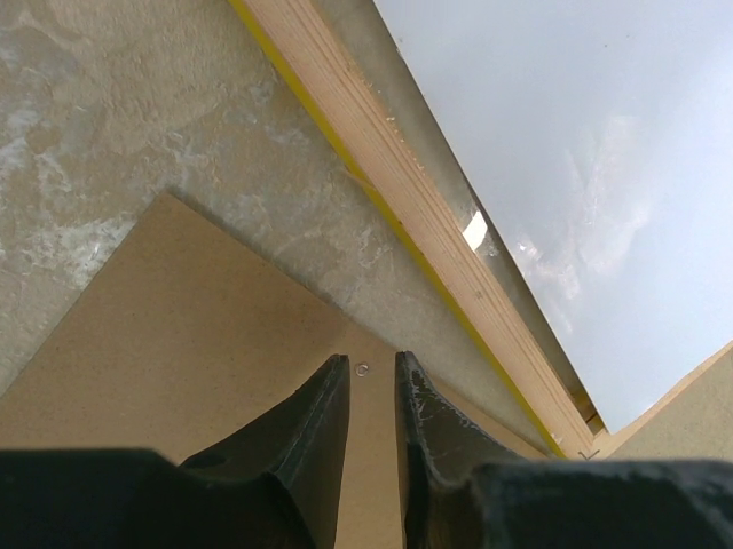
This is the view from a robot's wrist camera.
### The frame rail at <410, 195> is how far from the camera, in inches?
6 inches

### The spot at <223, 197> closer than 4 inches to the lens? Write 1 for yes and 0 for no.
0

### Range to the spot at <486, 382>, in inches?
8 inches

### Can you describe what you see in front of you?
I'm looking at a mottled, grey-brown surface with a flat brown board lying on it, partly behind my dark gripper fingers. A light wooden strip with a yellow edge runs diagonally across the view. To its right is a smooth, shiny white panel that reflects some light.

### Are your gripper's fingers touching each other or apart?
Apart, with a gap between them

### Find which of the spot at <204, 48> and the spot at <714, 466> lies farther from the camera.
the spot at <204, 48>

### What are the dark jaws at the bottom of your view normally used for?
They are used for gripping and picking up objects.

